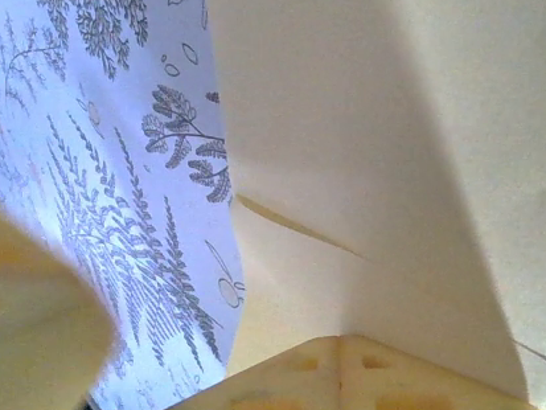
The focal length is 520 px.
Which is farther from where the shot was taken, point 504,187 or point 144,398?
point 144,398

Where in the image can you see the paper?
(504, 48)

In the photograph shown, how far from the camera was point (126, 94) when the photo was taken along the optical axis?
0.136 m

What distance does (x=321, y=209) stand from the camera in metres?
0.084

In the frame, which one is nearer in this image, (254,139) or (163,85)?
(254,139)

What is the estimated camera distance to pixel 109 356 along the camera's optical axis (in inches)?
3.12

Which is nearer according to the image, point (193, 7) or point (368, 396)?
point (368, 396)

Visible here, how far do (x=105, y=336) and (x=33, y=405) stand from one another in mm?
11

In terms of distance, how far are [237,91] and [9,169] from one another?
28.7cm

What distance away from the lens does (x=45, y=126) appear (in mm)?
218

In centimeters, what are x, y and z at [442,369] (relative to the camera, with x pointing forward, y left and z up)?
(7.5, -2.5, -2.4)

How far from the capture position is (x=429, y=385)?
7.1 cm

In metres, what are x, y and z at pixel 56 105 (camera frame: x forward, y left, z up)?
(0.193, 0.078, 0.036)

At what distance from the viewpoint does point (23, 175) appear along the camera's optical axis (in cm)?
30.1

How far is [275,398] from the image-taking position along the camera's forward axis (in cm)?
7.3

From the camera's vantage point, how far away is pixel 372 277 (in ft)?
0.265

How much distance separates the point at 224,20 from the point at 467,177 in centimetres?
5.0
